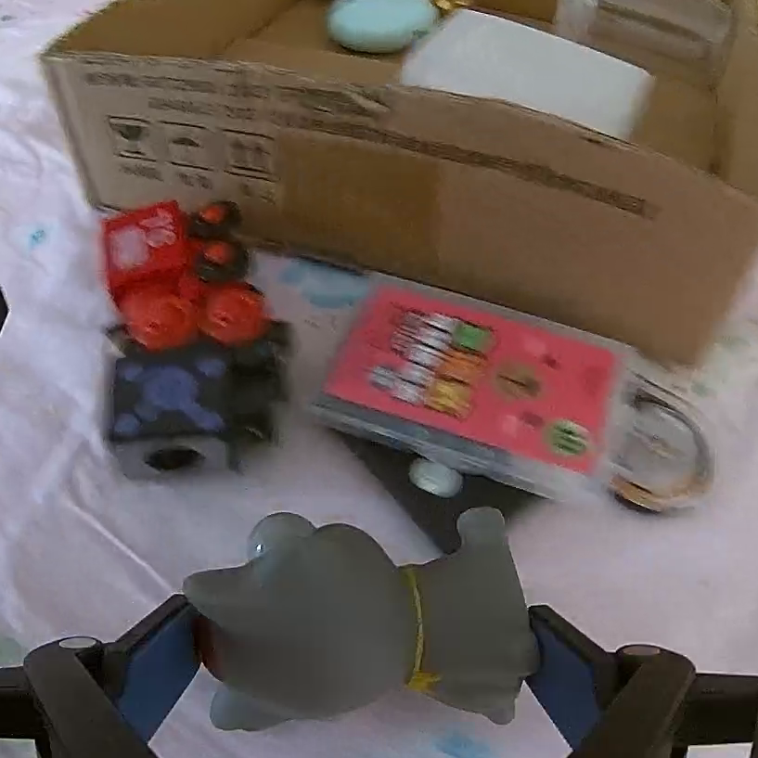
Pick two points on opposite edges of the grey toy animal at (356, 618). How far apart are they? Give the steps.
Real span ~ 5.9 cm
Opposite edges: (204, 623), (527, 614)
Span in the image = sqrt((527 - 204)**2 + (623 - 614)**2) = 323 px
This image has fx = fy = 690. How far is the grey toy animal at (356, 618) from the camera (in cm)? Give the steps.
Depth = focal length * real span / span in the image = 690 * 5.9 / 323 = 12.6 cm
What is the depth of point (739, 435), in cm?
20.9
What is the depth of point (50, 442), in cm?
20.6
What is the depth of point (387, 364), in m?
0.196
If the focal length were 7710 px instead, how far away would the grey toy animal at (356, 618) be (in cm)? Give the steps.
Depth = focal length * real span / span in the image = 7710 * 5.9 / 323 = 140.8 cm
